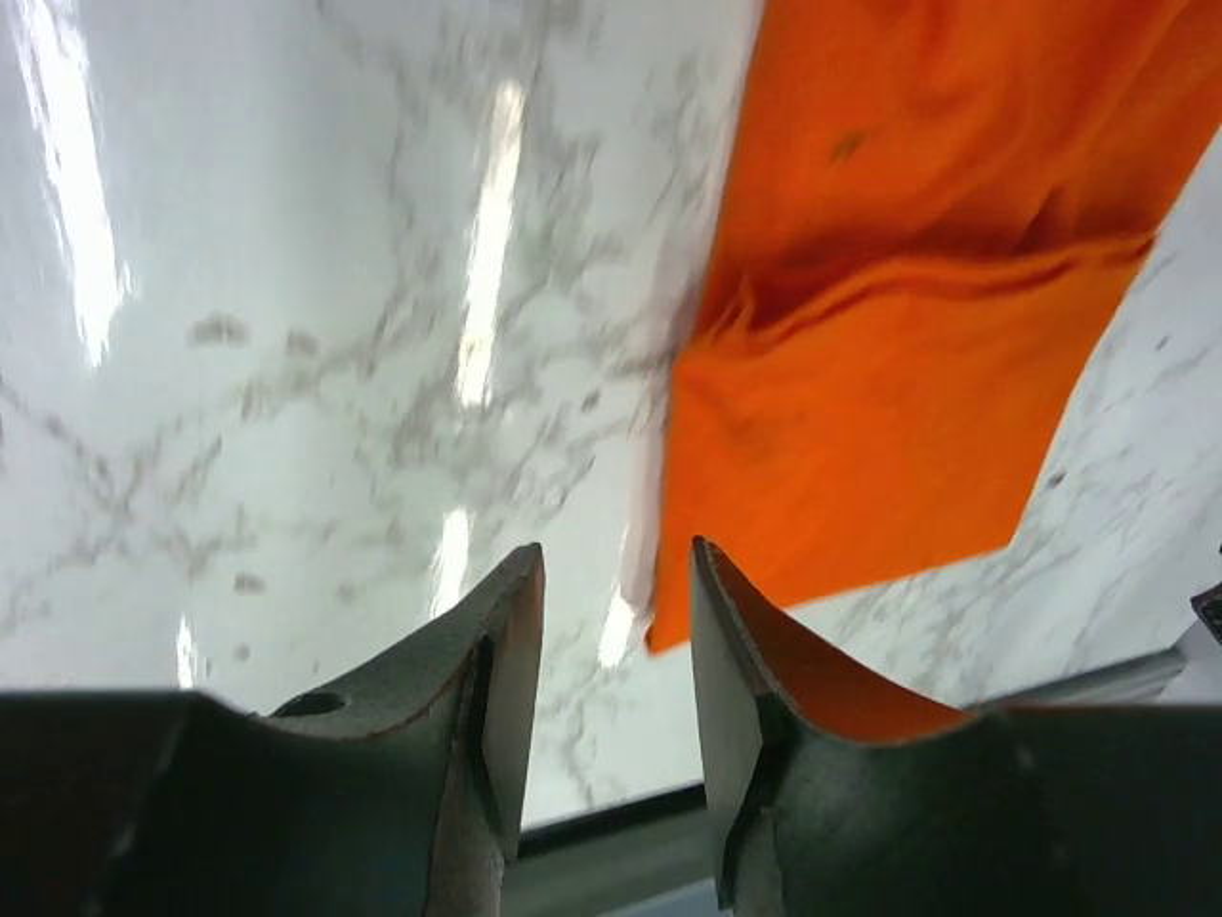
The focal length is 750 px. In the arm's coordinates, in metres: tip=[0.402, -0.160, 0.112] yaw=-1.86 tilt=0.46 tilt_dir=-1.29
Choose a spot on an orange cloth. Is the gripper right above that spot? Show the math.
Orange cloth: pixel (957, 170)
Where the gripper would land: (488, 340)
Offset right in the image ≈ 0.151 m
Offset up in the image ≈ 0.037 m
Image right, in the arm's axes = (cos(yaw), sin(yaw)) = (cos(-1.86), sin(-1.86)) = (-0.285, -0.958)
Image up, in the arm's axes = (-sin(yaw), cos(yaw)) = (0.958, -0.285)
Move = offset right × image right + offset up × image up = 0.151 × (-0.285, -0.958) + 0.037 × (0.958, -0.285) = (-0.008, -0.155) m
New position = tip + move = (0.402, -0.160) + (-0.008, -0.155) = (0.394, -0.315) m
Distance to move = √((-0.008)² + (-0.155)²) = 0.155 m
Lined up (within 0.02 m)? 0.155 ≥ 0.02, so no
